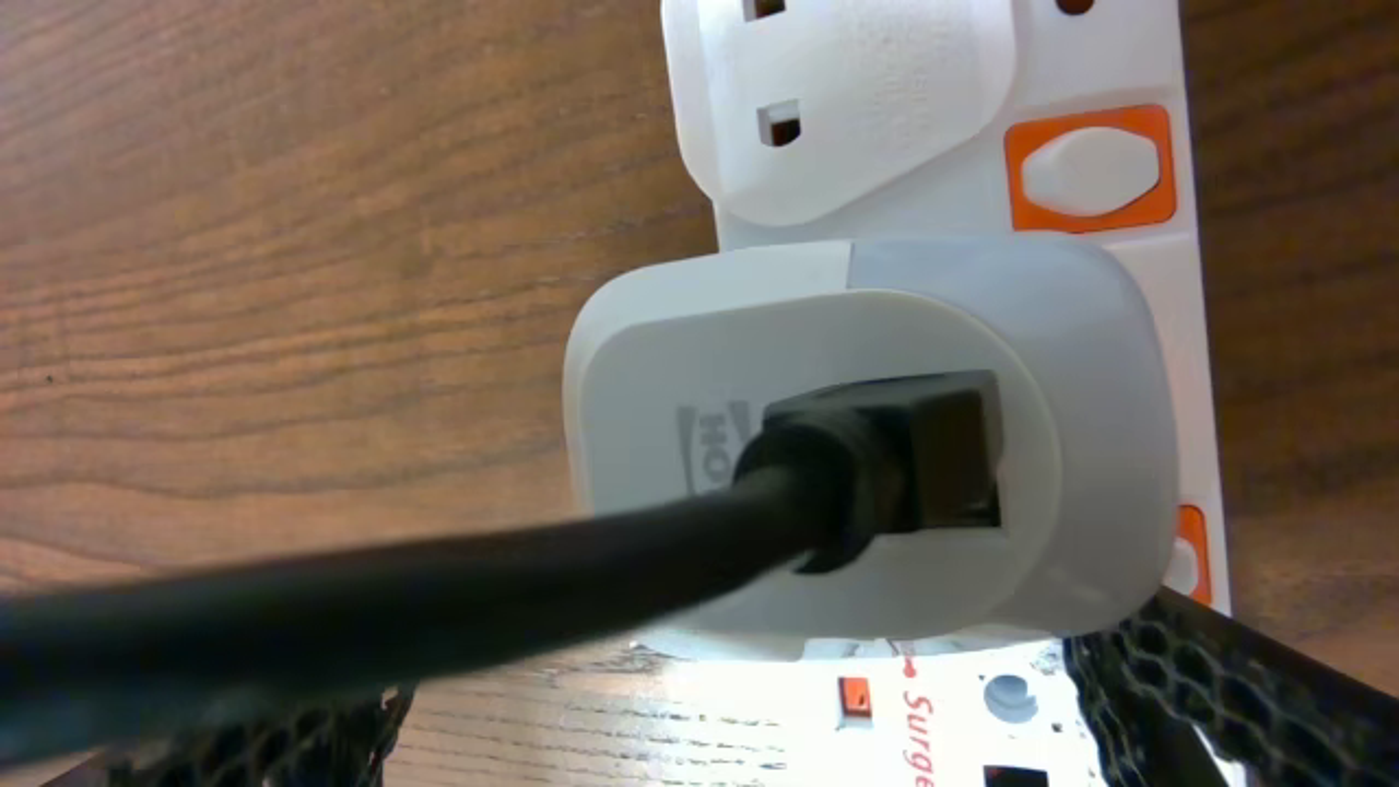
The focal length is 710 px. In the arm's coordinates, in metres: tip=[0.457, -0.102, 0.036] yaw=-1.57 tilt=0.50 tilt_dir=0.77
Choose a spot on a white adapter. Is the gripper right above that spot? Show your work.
White adapter: pixel (715, 335)
Where the gripper would land: (691, 650)
Gap right in the picture: about 0.007 m
Gap up in the picture: about 0.042 m
Picture right, in the arm's axes = (cos(yaw), sin(yaw)) = (cos(-1.57), sin(-1.57)) = (0.001, -1.000)
Picture up, in the arm's axes = (-sin(yaw), cos(yaw)) = (1.000, 0.001)
Move = gap right * picture right + gap up * picture up = 0.007 * (0.001, -1.000) + 0.042 * (1.000, 0.001) = (0.042, -0.007) m
Goal = tip + move = (0.457, -0.102) + (0.042, -0.007) = (0.499, -0.109) m
Length of the move = sqrt(0.042^2 + (-0.007)^2) = 0.043 m
Lined up (within 0.02 m)? 0.043 >= 0.02, so no
